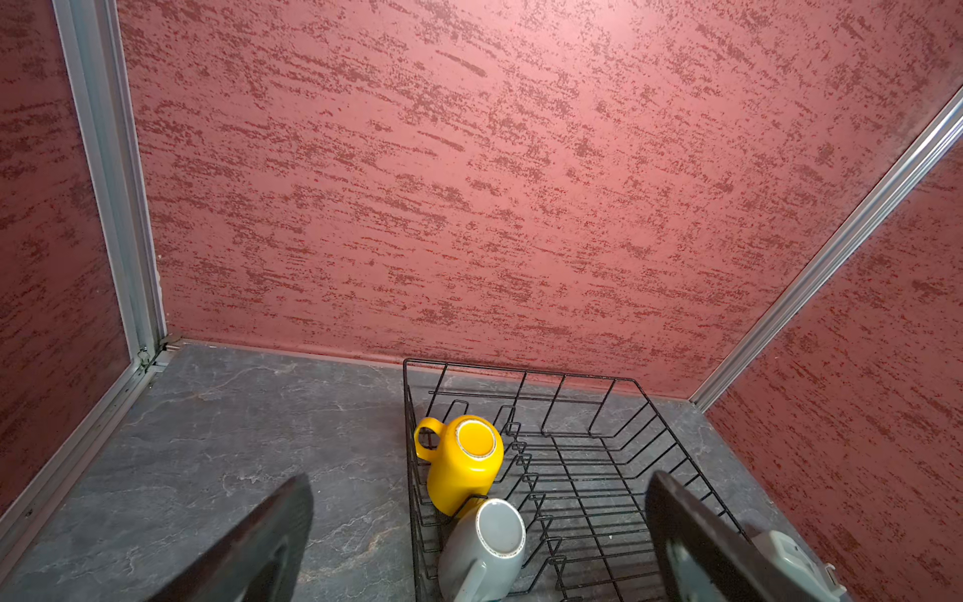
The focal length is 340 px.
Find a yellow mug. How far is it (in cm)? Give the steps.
Location: (466, 456)
Endpoints: (429, 469), (503, 446)
Span in the image = sqrt((503 - 429)^2 + (469 - 446)^2) = 77 px
Real span: about 9.3 cm
Depth = focal length * real span / span in the image = 340 * 9.3 / 77 = 41.1 cm
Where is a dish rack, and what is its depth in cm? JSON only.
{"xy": [590, 437], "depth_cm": 66.2}
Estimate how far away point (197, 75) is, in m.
0.378
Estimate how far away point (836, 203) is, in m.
0.655
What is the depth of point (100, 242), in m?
0.414
